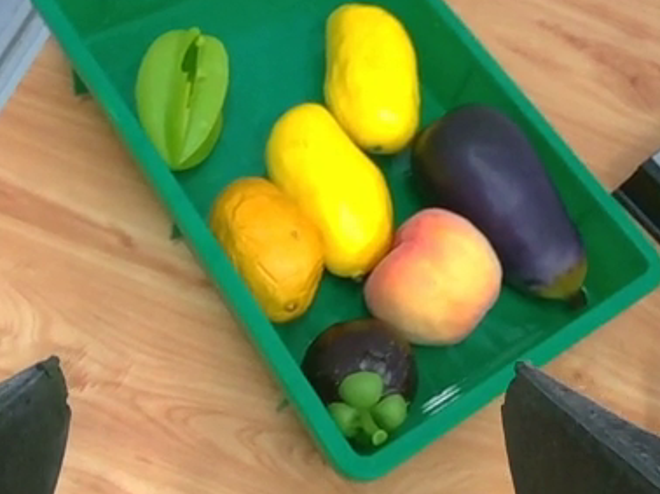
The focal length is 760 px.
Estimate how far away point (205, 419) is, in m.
0.433
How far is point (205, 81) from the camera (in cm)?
47.4
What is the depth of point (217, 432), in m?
0.432
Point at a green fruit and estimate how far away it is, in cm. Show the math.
Position in the image: (184, 63)
Edges: (182, 30), (182, 168)
Span in the image = 168 - 30 = 138 px
True span ≈ 9.1 cm
Distance = focal length * true span / span in the image = 760 * 9.1 / 138 = 50.1 cm
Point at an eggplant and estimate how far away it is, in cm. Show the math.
Position in the image: (482, 177)
Edges: (431, 122), (583, 278)
Span in the image = sqrt((583 - 431)^2 + (278 - 122)^2) = 218 px
True span ≈ 13.5 cm
Distance = focal length * true span / span in the image = 760 * 13.5 / 218 = 47.1 cm
